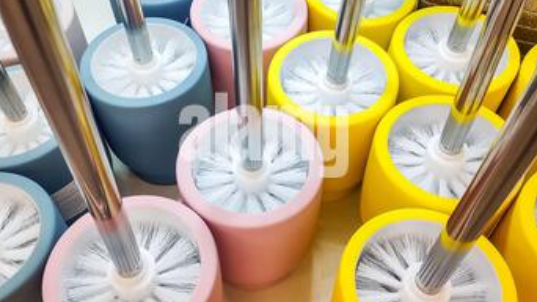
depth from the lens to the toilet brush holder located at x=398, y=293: 0.503 m
